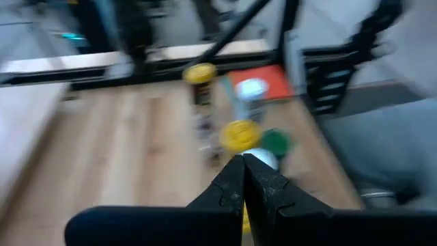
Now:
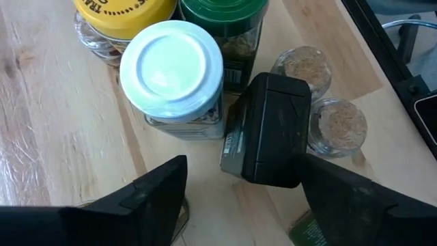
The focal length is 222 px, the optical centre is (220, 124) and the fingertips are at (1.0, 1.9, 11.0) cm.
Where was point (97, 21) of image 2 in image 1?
[231, 143]
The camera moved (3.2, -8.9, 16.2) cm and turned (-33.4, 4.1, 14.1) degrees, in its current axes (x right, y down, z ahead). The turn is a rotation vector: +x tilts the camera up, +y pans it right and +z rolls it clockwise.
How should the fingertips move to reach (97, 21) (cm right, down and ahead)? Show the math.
In image 1: (231, 143)
Lens distortion: small
Corrected for the turn = (231, 143) rotated by (33.4, -4.1, -14.1) degrees = (202, 3)
Disparity in x = 202 − 97 = 105 px
Pixels from centre = 202 − 220 = -18 px
Depth = (focal length × move right − pixels from centre × move ahead) / disparity = (222 × 3.2 − (-18) × 16.2) / 105 = (710.4 − (-291.6)) / 105 = 1002 / 105 = 9.5 cm
Right of the camera = (x − centre x) × depth / focal length = (97 − 220) × 9.5 / 222 = -5.3 cm
Down from the camera = (y − centre y) × depth / focal length = (21 − 124) × 9.5 / 222 = -4.4 cm
From the fingertips = (right, down, depth) − fingertips = (-5.3, -4.4, 9.5) − (1.0, 1.9, 11.0) = (-6.3, -6.3, -1.5) cm
Is that point where the fingertips would close? no
